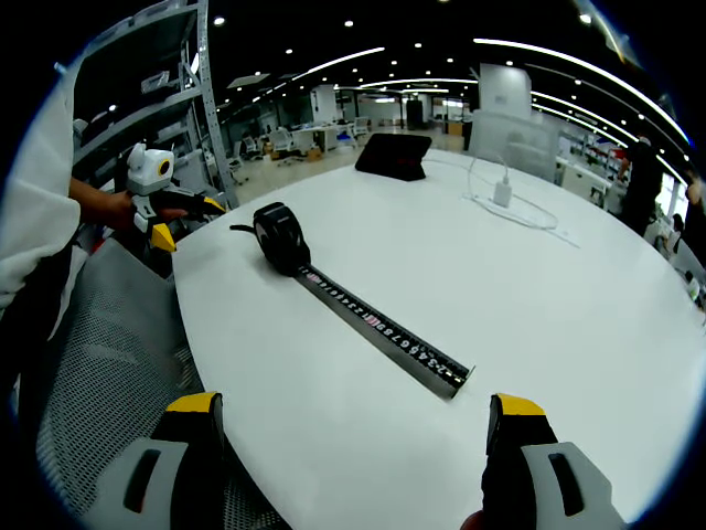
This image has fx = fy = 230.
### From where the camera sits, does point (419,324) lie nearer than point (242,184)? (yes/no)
Yes.

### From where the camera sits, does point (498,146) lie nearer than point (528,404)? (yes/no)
No.

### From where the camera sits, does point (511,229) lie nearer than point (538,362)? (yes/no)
No.

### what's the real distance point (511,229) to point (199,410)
46.8 cm.

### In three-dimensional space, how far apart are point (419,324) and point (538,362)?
13.1 cm.

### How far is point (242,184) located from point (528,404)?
404.5 cm.

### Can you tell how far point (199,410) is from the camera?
7.6 cm.

